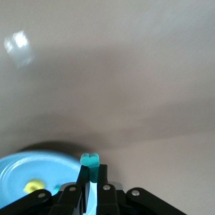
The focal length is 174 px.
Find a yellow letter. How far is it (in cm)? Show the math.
Pixel: (33, 186)
Endpoints: (23, 188), (43, 182)
Span in pixels = √((43 − 23)² + (188 − 182)²) = 21 px
True span ≈ 2.9 cm
Distance from the camera = focal length × true span ÷ span in pixels = 174 × 2.9 ÷ 21 = 24.0 cm
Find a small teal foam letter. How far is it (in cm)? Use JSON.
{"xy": [90, 160], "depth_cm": 15.0}
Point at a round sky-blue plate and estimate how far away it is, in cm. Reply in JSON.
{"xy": [6, 174], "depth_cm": 25.0}
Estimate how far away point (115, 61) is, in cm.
19.0
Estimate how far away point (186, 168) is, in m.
0.240
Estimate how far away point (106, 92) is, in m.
0.204
